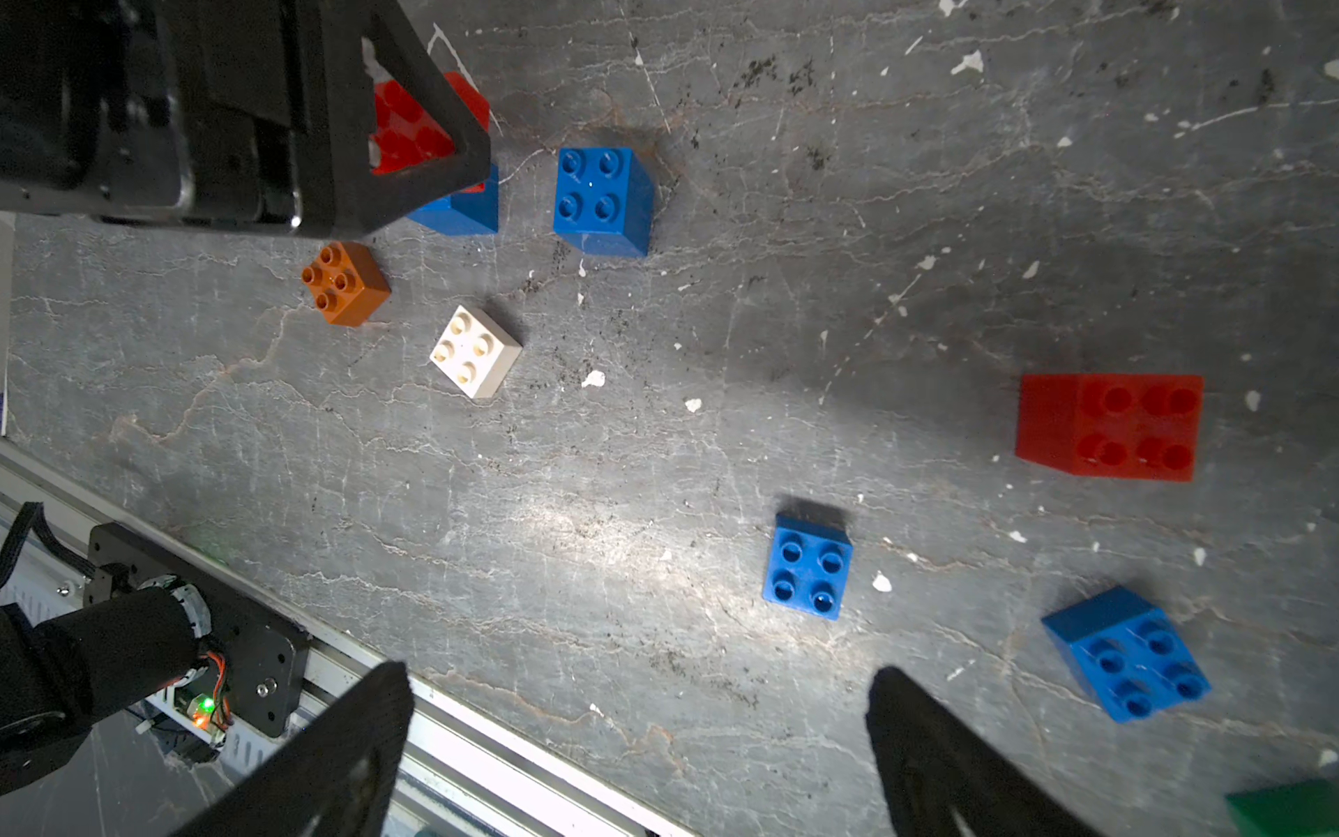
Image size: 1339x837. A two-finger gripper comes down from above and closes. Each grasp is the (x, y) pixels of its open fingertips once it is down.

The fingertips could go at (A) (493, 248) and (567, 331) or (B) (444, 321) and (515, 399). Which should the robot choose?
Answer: B

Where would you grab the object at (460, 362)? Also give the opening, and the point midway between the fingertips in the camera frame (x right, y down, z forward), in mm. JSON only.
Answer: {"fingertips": [[455, 421], [520, 285]], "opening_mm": 77, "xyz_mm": [-84, -31, 246]}

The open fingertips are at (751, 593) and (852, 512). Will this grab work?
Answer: Yes

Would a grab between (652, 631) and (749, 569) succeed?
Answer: No

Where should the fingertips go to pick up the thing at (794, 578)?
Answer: [[746, 543], [868, 576]]

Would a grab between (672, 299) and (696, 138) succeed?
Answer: No

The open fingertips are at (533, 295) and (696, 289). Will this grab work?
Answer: No

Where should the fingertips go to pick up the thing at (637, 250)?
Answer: [[535, 216], [698, 215]]

